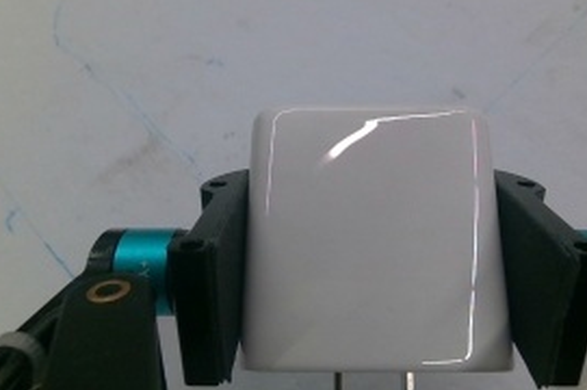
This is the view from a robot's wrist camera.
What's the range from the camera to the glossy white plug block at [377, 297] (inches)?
3 inches
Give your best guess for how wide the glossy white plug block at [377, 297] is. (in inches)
2 inches
